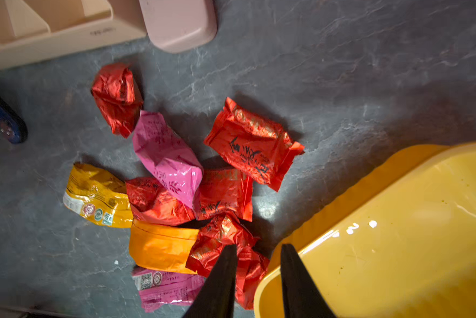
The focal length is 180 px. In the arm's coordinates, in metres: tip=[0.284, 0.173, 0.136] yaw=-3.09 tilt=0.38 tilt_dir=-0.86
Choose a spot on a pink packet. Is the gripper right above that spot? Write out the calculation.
Pink packet: at (165, 155)
Where the gripper would land: (278, 190)
Gap right in the image ≈ -0.110 m
Gap up in the image ≈ 0.033 m
Image right, in the arm's axes = (cos(yaw), sin(yaw)) = (cos(-3.09), sin(-3.09)) = (-0.999, -0.052)
Image up, in the arm's axes = (-sin(yaw), cos(yaw)) = (0.052, -0.999)
Move = gap right × image right + gap up × image up = -0.110 × (-0.999, -0.052) + 0.033 × (0.052, -0.999) = (0.112, -0.027) m
Target = tip + move = (0.284, 0.173) + (0.112, -0.027) = (0.396, 0.146) m
Distance to move = √(0.112² + (-0.027)²) = 0.115 m
Lined up (within 0.02 m)? 0.115 ≥ 0.02, so no
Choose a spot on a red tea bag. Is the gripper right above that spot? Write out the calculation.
Red tea bag: at (251, 140)
Where the gripper would land: (278, 190)
Gap right in the image ≈ -0.032 m
Gap up in the image ≈ 0.046 m
Image right, in the arm's axes = (cos(yaw), sin(yaw)) = (cos(-3.09), sin(-3.09)) = (-0.999, -0.052)
Image up, in the arm's axes = (-sin(yaw), cos(yaw)) = (0.052, -0.999)
Move = gap right × image right + gap up × image up = -0.032 × (-0.999, -0.052) + 0.046 × (0.052, -0.999) = (0.034, -0.044) m
Target = tip + move = (0.284, 0.173) + (0.034, -0.044) = (0.318, 0.129) m
Distance to move = √(0.034² + (-0.044)²) = 0.056 m
Lined up (within 0.02 m)? 0.056 ≥ 0.02, so no
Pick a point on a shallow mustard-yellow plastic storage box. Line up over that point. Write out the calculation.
Shallow mustard-yellow plastic storage box: at (409, 248)
Where the gripper would land: (278, 190)
Gap right in the image ≈ 0.137 m
Gap up in the image ≈ -0.058 m
Image right, in the arm's axes = (cos(yaw), sin(yaw)) = (cos(-3.09), sin(-3.09)) = (-0.999, -0.052)
Image up, in the arm's axes = (-sin(yaw), cos(yaw)) = (0.052, -0.999)
Move = gap right × image right + gap up × image up = 0.137 × (-0.999, -0.052) + (-0.058) × (0.052, -0.999) = (-0.140, 0.051) m
Target = tip + move = (0.284, 0.173) + (-0.140, 0.051) = (0.144, 0.224) m
Distance to move = √((-0.140)² + 0.051²) = 0.149 m
Lined up before moving (within 0.02 m)? 0.149 ≥ 0.02, so no
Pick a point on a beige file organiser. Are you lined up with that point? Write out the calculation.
Beige file organiser: at (50, 24)
Where the gripper would land: (278, 190)
Gap right in the image ≈ -0.239 m
Gap up in the image ≈ 0.156 m
Image right, in the arm's axes = (cos(yaw), sin(yaw)) = (cos(-3.09), sin(-3.09)) = (-0.999, -0.052)
Image up, in the arm's axes = (-sin(yaw), cos(yaw)) = (0.052, -0.999)
Move = gap right × image right + gap up × image up = -0.239 × (-0.999, -0.052) + 0.156 × (0.052, -0.999) = (0.247, -0.143) m
Target = tip + move = (0.284, 0.173) + (0.247, -0.143) = (0.531, 0.030) m
Distance to move = √(0.247² + (-0.143)²) = 0.285 m
Lined up (within 0.02 m)? 0.285 ≥ 0.02, so no
